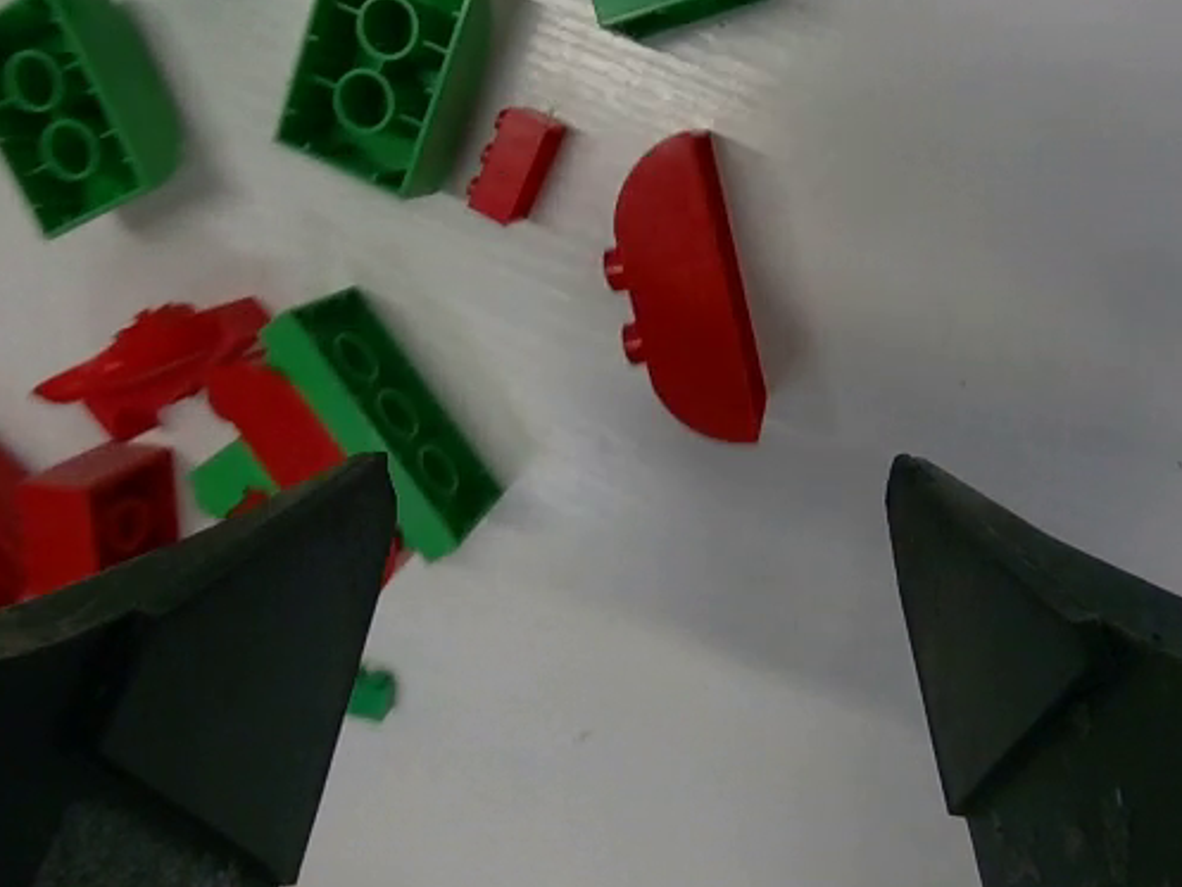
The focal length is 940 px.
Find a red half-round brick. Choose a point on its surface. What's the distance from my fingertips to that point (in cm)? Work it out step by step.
Where the fingertips would meet: at (635, 479), depth ~ 14.9 cm
Red half-round brick: at (690, 288), depth ~ 18.3 cm
Ahead = object depth - fingertip depth = 18.3 - 14.9 = 3.4 cm
Right of the fingertips ~ 0.9 cm
Down from the fingertips ~ -3.3 cm
Total distance = sqrt(ahead**2 + right**2 + down**2) = sqrt(3.4**2 + 0.9**2 + (-3.3)**2) = 4.8 cm
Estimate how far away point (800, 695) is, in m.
0.236
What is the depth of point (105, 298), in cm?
23.7
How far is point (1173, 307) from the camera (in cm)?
19.9
